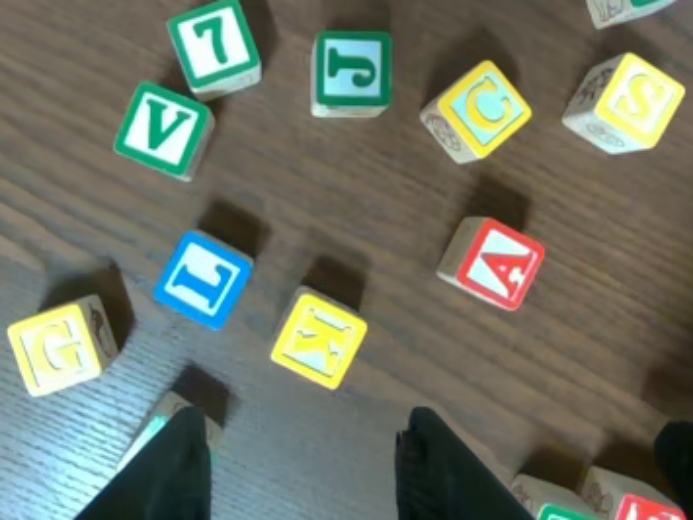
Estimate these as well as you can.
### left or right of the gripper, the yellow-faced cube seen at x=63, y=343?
left

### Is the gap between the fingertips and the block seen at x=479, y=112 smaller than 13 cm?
no

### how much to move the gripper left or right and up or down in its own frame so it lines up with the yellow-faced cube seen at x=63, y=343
9.2 cm to the left, then 8.0 cm down

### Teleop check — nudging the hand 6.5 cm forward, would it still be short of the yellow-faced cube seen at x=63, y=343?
yes

